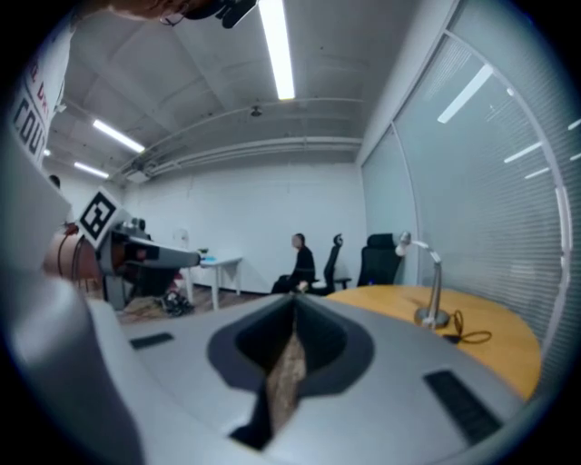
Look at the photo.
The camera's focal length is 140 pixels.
Input: Which of the surface at [330, 284] and the surface at [401, 137] is at the front, depth-wise? Reply in plain English.
Output: Should be the surface at [401, 137].
Input: How far is the surface at [330, 284] located from the surface at [302, 188]? A rough figure will do. Reply in plain English.
Output: Estimated: 1.7 m.
Input: If you measured straight from the surface at [270, 168] to the surface at [275, 123] with a ruler, what would you get? A rough figure will do. Reply in plain English.
Output: Just about 1.0 m.
Input: what depth is the surface at [302, 188] at
A rough figure will do. Reply in plain English.
Output: About 2.5 m from the camera.
Input: The surface at [201, 189] from the surface at [353, 221], distance? A rough figure will do. Reply in plain English.
Output: My estimate is 3.3 m.
Input: The surface at [270, 168]: more than 6 m from the lens or not?
Output: no
